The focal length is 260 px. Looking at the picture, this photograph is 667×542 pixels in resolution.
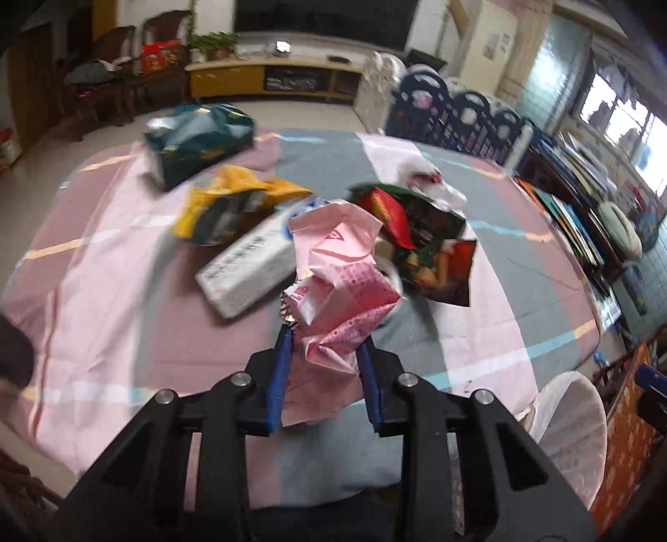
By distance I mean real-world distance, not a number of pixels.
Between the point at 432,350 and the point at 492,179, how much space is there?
1.577 ft

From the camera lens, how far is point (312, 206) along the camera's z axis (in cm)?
22.7

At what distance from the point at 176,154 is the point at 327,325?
0.295 metres

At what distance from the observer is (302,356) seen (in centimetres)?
10.6

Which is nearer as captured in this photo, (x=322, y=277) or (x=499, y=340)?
(x=322, y=277)

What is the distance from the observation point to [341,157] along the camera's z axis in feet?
1.275

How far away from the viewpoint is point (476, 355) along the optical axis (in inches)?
8.32

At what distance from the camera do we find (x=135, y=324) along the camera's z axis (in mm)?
178

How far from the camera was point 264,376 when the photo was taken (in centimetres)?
8.2

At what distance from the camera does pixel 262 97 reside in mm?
1886

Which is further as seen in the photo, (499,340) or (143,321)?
(499,340)

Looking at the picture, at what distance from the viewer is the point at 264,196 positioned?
214 mm

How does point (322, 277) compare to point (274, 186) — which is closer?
point (322, 277)

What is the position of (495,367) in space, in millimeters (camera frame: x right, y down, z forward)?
(175, 102, 204)

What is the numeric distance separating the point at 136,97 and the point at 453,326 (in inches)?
113.62

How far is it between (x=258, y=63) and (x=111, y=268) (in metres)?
2.081

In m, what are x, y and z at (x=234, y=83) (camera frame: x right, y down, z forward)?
(-0.715, -1.499, 1.594)

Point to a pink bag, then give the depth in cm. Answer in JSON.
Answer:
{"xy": [342, 274], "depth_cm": 10.2}
